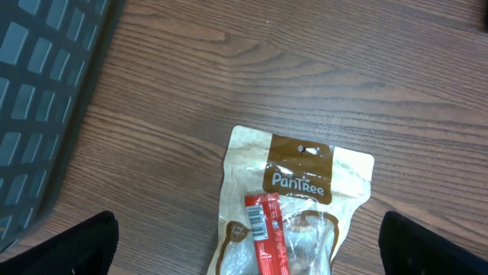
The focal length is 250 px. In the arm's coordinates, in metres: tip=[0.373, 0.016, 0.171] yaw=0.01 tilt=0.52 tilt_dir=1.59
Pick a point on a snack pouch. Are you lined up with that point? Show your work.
Snack pouch: pixel (296, 206)
Spot straight below the gripper: (244, 181)
Gap right in the picture ~ 0.051 m
Gap up in the picture ~ -0.024 m
Picture right, in the arm's axes = (cos(yaw), sin(yaw)) = (cos(0.01), sin(0.01)) = (1.000, 0.010)
Picture up, in the arm's axes = (-sin(yaw), cos(yaw)) = (-0.010, 1.000)
Move = gap right * picture right + gap up * picture up = 0.051 * (1.000, 0.010) + (-0.024) * (-0.010, 1.000) = (0.051, -0.023) m
Goal = tip + move = (0.373, 0.016) + (0.051, -0.023) = (0.424, -0.007) m
Length of the move = sqrt(0.051**2 + (-0.023)**2) = 0.056 m
Lined up (within 0.02 m)? 0.056 >= 0.02, so no
